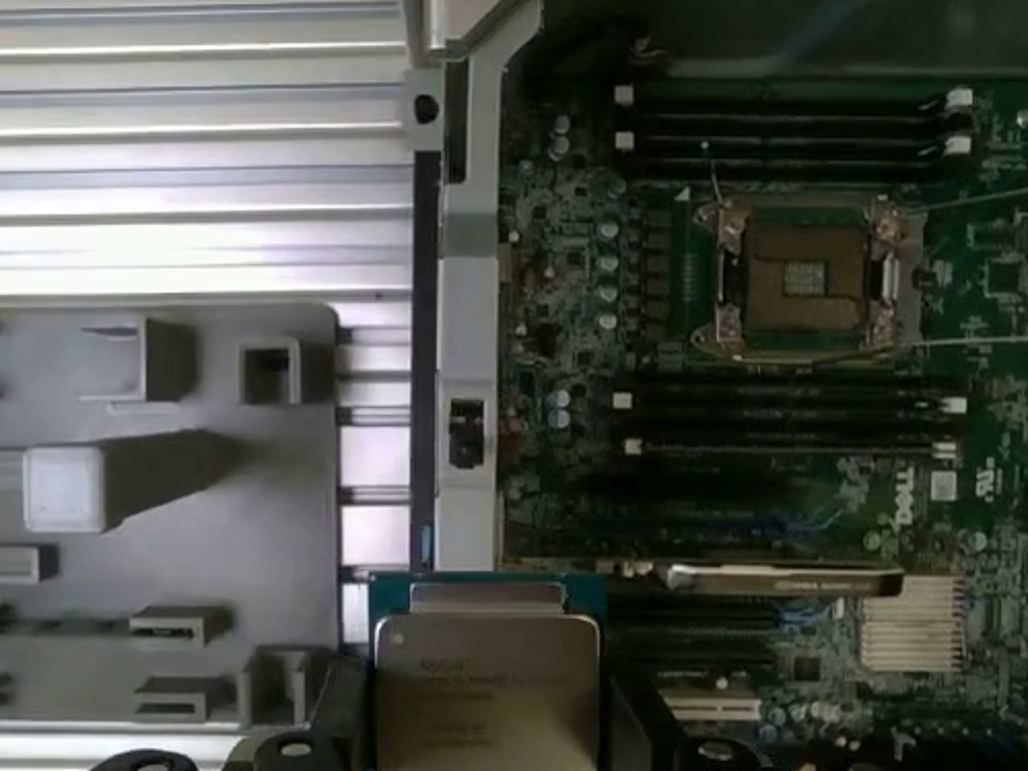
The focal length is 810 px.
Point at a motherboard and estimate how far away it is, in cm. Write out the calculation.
Pixel: (794, 302)
Opposite edges: (790, 743), (796, 81)
Size in the image = √((796 - 790)² + (743 - 81)²) = 662 px
Real size ≈ 31.0 cm
Distance = focal length · real size / size in the image = 810 · 31.0 / 662 = 37.9 cm
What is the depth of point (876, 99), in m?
0.368
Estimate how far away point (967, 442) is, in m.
0.375
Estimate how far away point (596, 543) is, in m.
0.382
